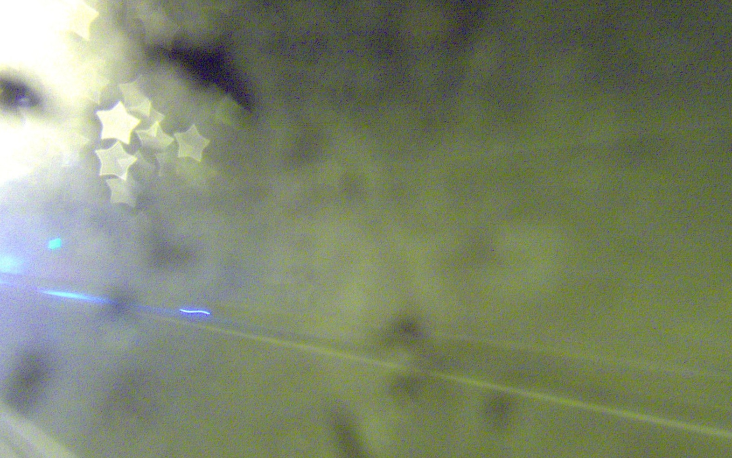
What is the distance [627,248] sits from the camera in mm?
5687

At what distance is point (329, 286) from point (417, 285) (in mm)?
1795

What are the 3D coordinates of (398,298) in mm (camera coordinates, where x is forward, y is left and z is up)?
(7429, -507, -1063)

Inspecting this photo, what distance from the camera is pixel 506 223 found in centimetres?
657

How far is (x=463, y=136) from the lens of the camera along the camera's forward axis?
6.90 meters

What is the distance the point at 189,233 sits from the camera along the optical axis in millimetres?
11297

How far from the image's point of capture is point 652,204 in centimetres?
557

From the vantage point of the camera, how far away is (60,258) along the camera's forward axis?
16.3 metres

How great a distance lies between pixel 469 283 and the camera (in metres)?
6.73

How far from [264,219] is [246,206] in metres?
0.62

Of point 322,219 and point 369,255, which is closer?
point 369,255

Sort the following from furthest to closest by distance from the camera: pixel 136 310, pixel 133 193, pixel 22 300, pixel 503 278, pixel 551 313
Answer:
pixel 133 193 → pixel 22 300 → pixel 136 310 → pixel 503 278 → pixel 551 313

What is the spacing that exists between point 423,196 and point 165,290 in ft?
24.6

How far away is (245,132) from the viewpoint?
9.62 meters

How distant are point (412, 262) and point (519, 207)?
1791 millimetres

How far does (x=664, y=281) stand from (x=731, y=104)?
189cm

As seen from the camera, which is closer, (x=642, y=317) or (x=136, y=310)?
(x=642, y=317)

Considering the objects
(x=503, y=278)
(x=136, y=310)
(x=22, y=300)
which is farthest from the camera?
(x=22, y=300)

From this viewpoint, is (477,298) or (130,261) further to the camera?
(130,261)

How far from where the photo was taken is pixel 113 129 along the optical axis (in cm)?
1247

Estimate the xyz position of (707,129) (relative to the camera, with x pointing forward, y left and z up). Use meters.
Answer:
(5.30, -3.63, 1.03)

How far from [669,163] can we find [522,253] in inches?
73.7

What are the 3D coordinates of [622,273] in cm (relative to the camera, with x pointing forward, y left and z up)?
(565, -296, -51)
